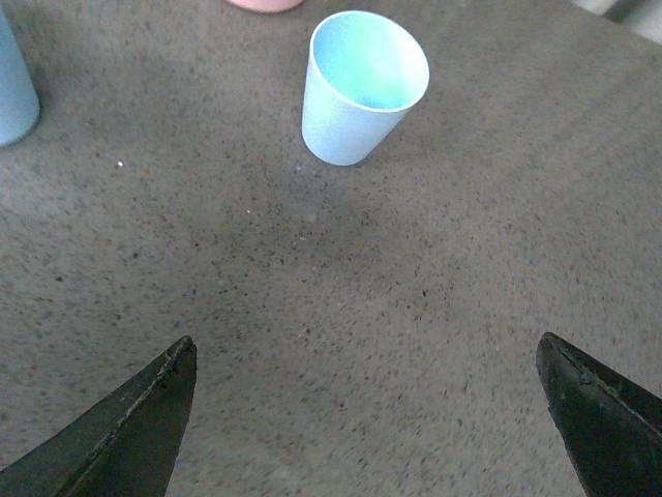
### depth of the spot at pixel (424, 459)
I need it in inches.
10 inches from the camera.

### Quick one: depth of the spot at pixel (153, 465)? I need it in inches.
The depth is 3 inches.

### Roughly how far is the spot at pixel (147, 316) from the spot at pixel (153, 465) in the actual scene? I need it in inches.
7 inches or so.

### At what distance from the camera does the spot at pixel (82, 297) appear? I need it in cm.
Approximately 24 centimeters.

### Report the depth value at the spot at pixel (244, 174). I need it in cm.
29 centimeters from the camera.

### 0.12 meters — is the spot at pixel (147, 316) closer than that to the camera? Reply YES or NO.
NO

